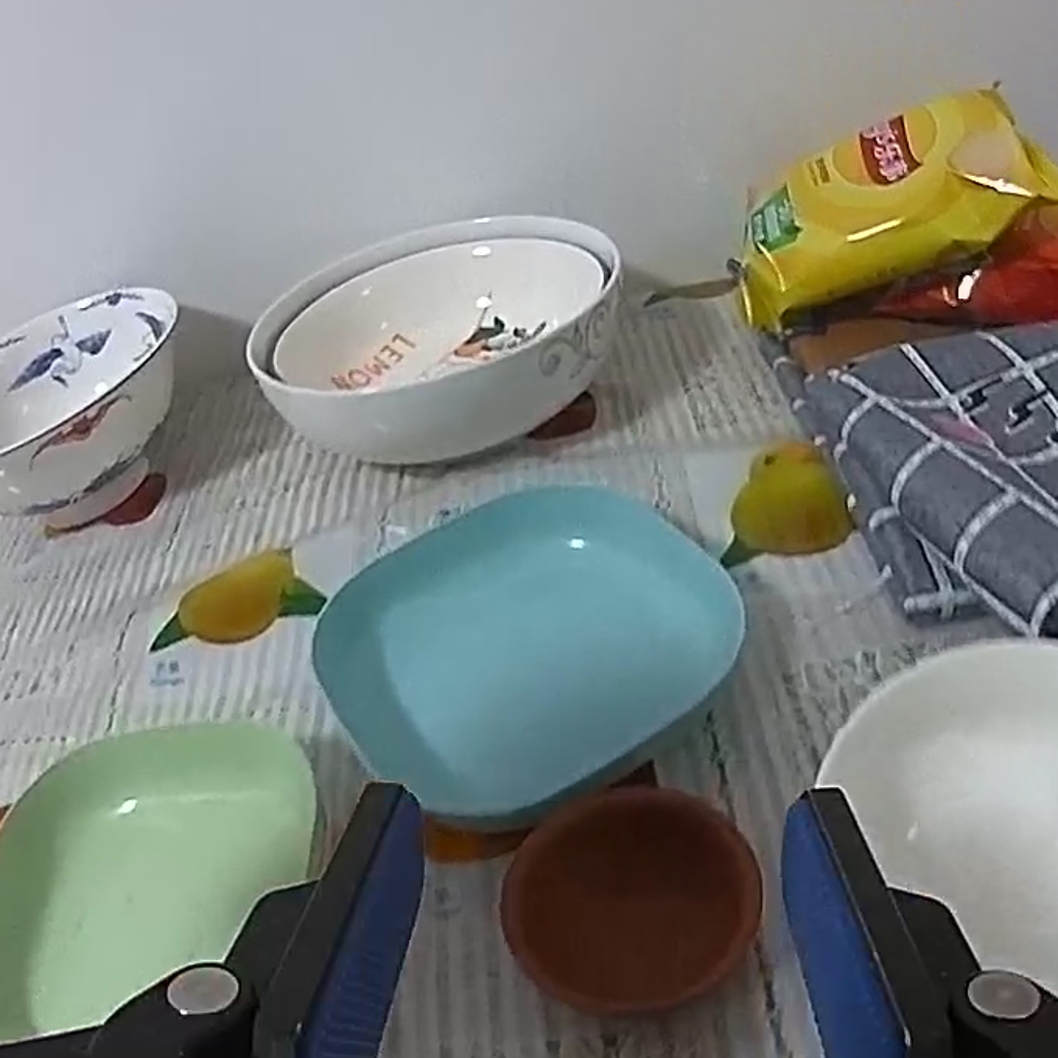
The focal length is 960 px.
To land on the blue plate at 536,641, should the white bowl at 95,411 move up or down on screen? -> Down.
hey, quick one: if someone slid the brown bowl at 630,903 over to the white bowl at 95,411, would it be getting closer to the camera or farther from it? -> Farther.
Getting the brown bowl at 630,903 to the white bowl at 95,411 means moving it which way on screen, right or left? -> Left.
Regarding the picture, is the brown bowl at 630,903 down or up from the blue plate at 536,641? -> Down.
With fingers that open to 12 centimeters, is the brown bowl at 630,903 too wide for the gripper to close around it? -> No.
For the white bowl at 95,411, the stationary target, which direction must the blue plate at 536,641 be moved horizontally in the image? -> Left.
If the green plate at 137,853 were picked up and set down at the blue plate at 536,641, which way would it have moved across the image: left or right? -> Right.
